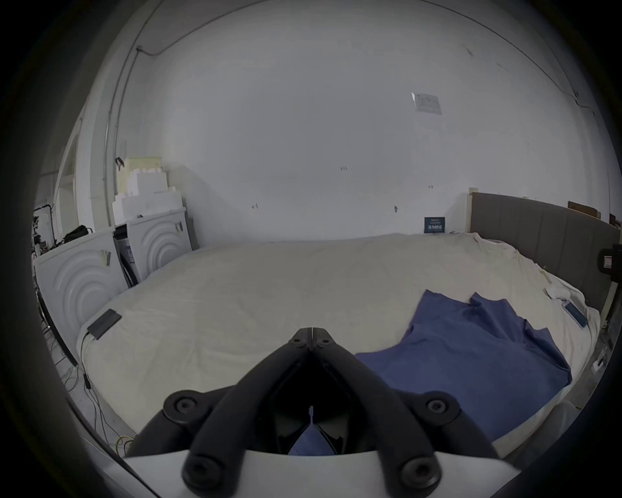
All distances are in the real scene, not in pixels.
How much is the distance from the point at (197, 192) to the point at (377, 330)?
1571 millimetres
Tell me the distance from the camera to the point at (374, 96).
912 millimetres
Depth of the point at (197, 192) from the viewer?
1291 millimetres
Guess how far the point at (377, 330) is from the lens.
379 millimetres
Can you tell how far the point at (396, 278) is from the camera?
588 millimetres
